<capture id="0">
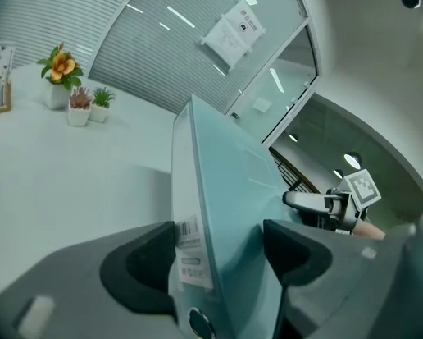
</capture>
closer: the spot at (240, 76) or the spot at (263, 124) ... spot at (240, 76)
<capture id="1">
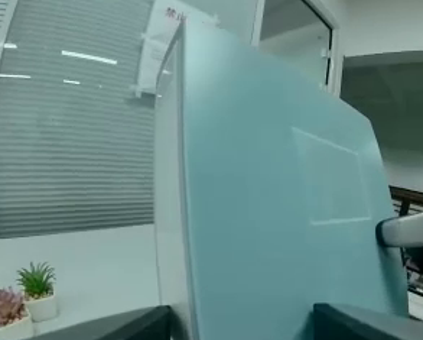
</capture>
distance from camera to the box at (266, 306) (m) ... 0.07
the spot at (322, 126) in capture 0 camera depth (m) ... 3.47
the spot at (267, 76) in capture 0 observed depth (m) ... 1.64
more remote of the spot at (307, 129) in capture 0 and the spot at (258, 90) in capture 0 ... spot at (307, 129) in capture 0
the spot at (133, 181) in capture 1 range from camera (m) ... 0.91
